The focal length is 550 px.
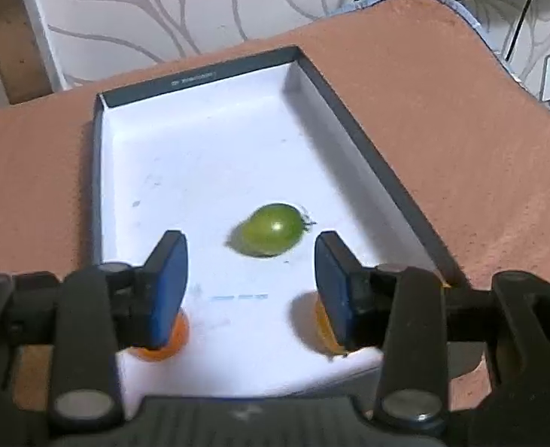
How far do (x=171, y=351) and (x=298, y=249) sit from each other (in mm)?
100

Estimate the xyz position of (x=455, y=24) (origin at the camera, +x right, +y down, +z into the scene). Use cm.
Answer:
(19.9, -20.9, 55.5)

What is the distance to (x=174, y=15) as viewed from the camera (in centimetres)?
62.0

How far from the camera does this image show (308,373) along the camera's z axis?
0.268 m

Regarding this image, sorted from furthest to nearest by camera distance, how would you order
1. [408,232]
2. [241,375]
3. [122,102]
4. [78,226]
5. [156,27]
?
[156,27], [122,102], [78,226], [408,232], [241,375]

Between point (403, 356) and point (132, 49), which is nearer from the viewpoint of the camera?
point (403, 356)

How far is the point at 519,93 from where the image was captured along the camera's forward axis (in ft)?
1.426

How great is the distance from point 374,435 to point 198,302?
260 mm

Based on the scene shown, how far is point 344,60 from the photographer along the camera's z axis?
512 mm

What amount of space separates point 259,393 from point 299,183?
0.523 feet

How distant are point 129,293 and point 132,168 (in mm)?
324

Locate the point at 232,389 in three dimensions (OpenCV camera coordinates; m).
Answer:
(-0.020, 0.083, 0.266)

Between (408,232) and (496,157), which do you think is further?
(496,157)

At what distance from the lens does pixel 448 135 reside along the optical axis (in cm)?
40.0

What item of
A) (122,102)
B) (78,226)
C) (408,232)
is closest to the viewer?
(408,232)

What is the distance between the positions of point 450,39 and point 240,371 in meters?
0.413

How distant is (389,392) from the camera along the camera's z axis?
0.066m

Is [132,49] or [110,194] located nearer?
[110,194]

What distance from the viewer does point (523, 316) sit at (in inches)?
3.08

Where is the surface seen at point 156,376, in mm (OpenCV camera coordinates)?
(-59, 80, 274)

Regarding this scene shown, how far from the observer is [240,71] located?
444 mm

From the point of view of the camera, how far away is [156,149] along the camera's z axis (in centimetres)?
42.6

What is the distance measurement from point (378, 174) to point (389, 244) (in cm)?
4.3
